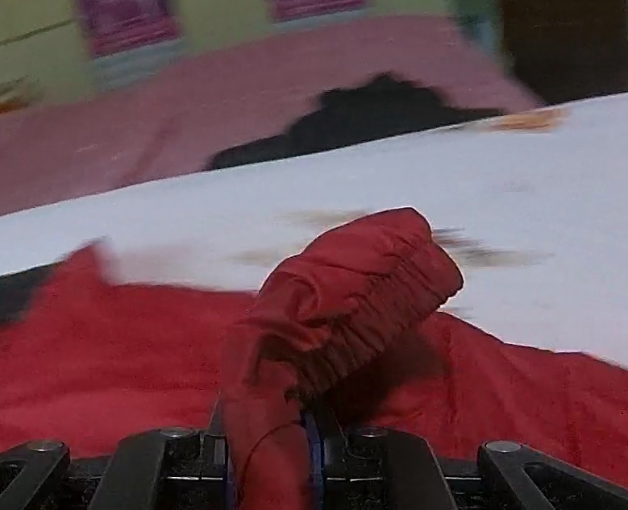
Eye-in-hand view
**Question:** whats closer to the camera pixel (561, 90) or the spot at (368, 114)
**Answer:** the spot at (368, 114)

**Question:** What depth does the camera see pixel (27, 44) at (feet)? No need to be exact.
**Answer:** 7 feet

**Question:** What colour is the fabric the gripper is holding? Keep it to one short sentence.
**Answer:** The fabric is red.

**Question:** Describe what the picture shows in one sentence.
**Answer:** A black gripper is holding a piece of red fabric with a gathered edge over a white surface, with a pinkish surface and a dark item blurred in the background.

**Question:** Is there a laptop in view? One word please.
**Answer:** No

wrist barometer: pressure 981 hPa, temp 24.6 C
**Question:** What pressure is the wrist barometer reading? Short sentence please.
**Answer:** The wrist barometer reads 981 hPa.

